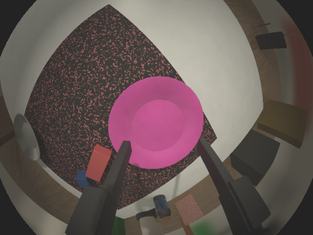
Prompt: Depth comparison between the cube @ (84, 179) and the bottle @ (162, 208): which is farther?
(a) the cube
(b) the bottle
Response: (b)

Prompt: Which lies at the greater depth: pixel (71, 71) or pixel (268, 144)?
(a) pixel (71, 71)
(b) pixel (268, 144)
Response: (b)

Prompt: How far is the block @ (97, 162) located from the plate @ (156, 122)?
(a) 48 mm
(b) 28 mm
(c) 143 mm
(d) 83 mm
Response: (c)

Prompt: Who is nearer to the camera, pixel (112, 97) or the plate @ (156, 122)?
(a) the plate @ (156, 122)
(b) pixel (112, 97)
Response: (b)

